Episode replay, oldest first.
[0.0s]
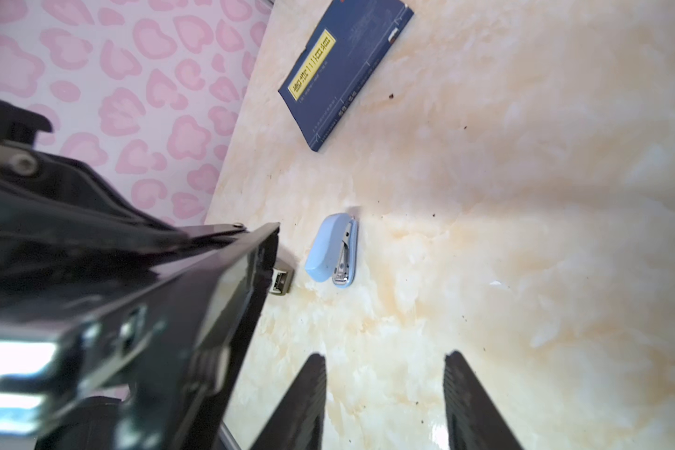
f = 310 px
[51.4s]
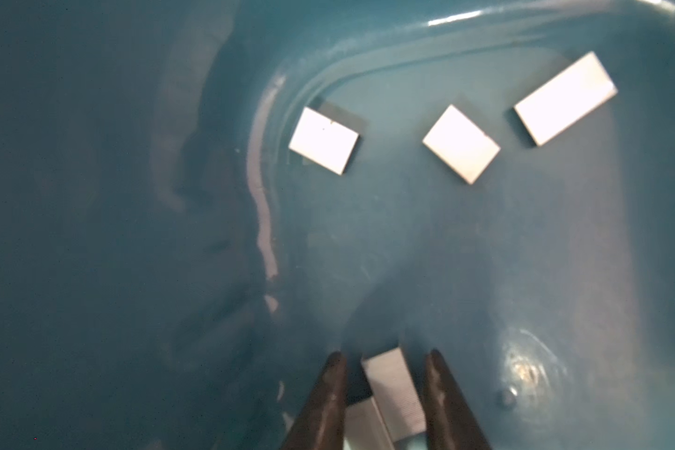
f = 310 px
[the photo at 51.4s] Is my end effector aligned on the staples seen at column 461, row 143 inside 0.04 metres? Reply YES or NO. NO
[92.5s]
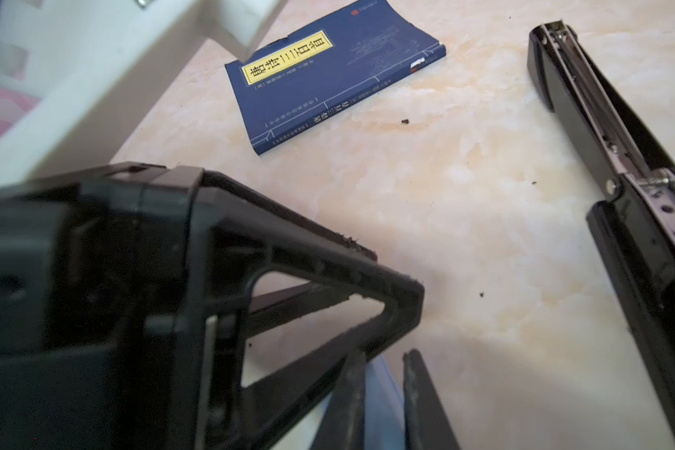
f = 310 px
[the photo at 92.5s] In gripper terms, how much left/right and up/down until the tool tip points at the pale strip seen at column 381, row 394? right 0.001 metres / down 0.036 metres
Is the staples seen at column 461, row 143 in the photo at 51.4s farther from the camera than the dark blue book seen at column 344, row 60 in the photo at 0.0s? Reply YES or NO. NO
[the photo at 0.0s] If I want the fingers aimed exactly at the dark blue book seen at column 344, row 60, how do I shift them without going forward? left 0.041 metres / up 0.048 metres
